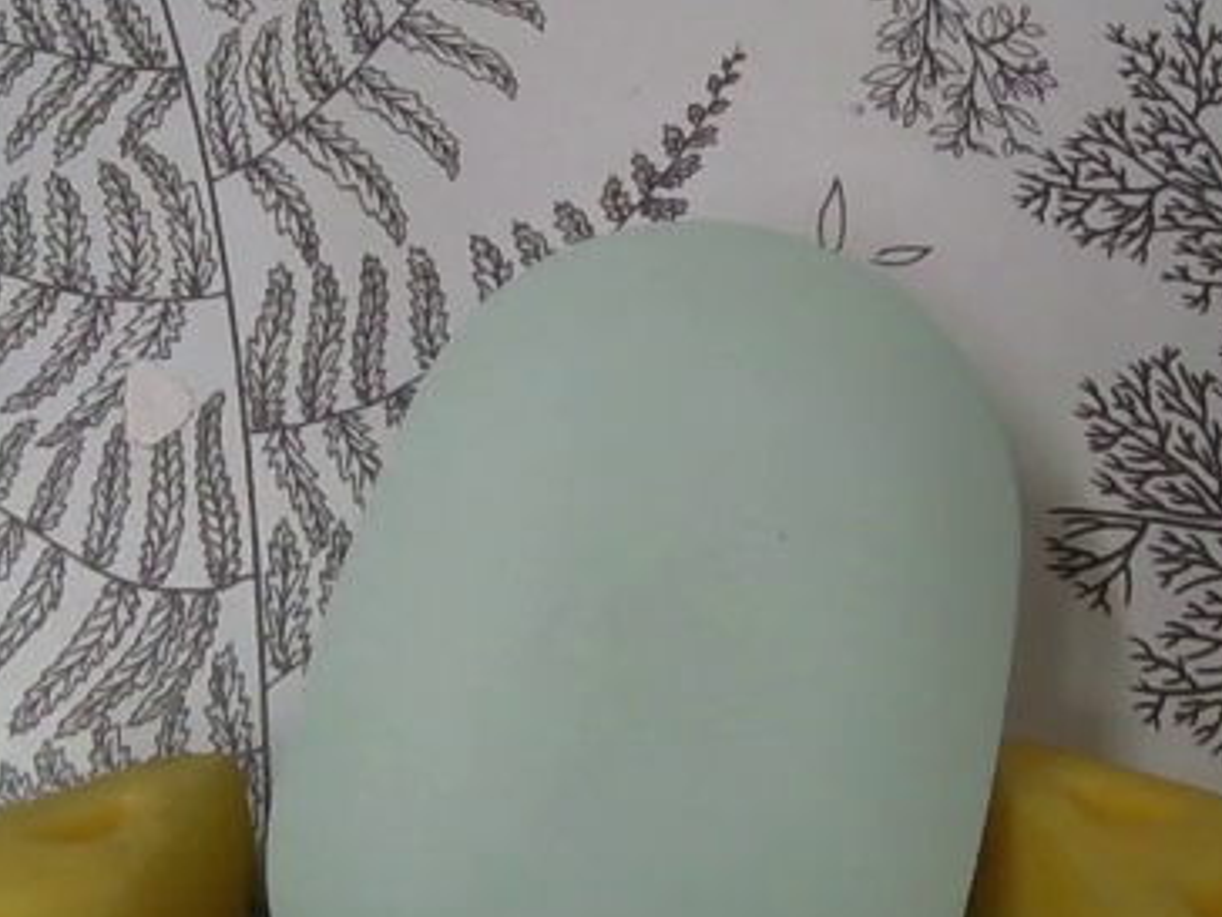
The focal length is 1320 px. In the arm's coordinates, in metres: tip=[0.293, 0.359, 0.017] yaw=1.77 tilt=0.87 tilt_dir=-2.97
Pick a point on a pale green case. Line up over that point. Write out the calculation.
Pale green case: at (659, 619)
Where the gripper would land: (600, 814)
Gap right in the picture: about 0.004 m
Gap up in the picture: about 0.009 m
Picture right, in the arm's axes = (cos(yaw), sin(yaw)) = (cos(1.77), sin(1.77)) = (-0.198, 0.980)
Picture up, in the arm's axes = (-sin(yaw), cos(yaw)) = (-0.980, -0.198)
Move = gap right * picture right + gap up * picture up = 0.004 * (-0.198, 0.980) + 0.009 * (-0.980, -0.198) = (-0.010, 0.002) m
Goal = tip + move = (0.293, 0.359) + (-0.010, 0.002) = (0.283, 0.361) m
Distance to move = sqrt((-0.010)^2 + 0.002^2) = 0.010 m
Lined up to begin with (within 0.02 m)? 0.010 < 0.02, so yes
